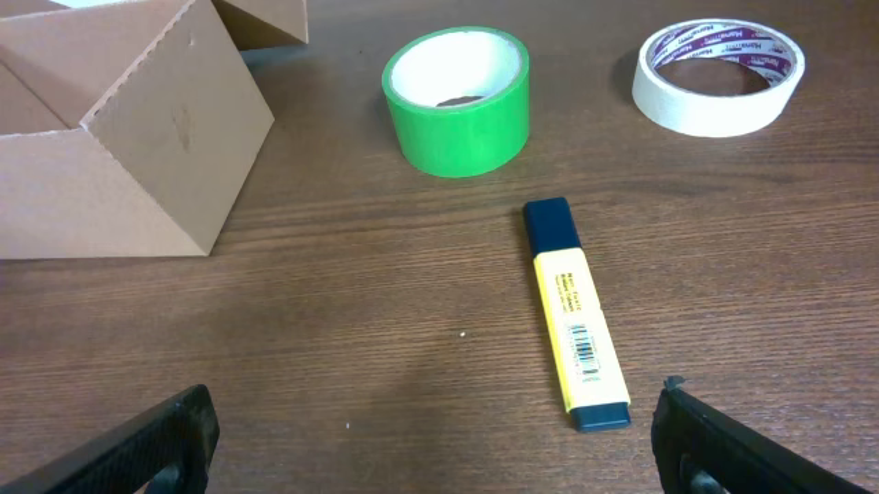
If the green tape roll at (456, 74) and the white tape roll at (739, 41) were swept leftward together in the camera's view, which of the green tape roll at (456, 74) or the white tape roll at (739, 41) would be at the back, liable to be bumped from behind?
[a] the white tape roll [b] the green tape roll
a
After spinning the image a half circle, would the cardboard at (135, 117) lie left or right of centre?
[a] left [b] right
b
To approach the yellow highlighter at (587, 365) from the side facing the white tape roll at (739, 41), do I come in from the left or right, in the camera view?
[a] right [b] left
a
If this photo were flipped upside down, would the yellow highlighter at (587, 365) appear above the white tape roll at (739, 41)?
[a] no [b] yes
b
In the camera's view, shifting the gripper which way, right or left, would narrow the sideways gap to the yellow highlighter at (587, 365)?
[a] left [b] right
b
